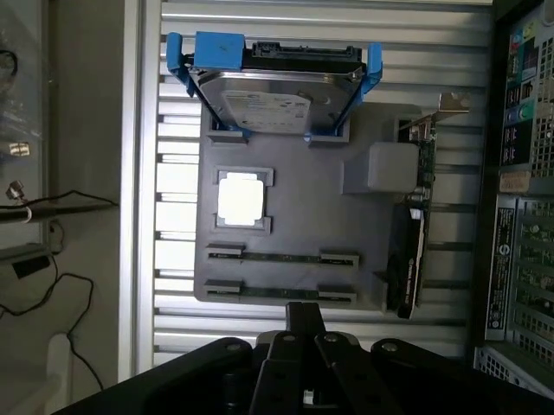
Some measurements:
Query: From the camera's point of view, is the hard drive at (274, 103) or the ram at (279, 295) farther away?
Result: ram
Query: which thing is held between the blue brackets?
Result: a hard drive
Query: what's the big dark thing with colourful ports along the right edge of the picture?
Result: a desktop computer
Query: Report the point-to-point distance between the grey parts tray at (346, 216) and the ram at (279, 295). Measure in cm. Just the number.
Result: 10.2
Query: For this image, determine the depth of the spot at (272, 178). Measure in cm. Just the number.
Result: 32.7
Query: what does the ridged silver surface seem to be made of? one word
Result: metal
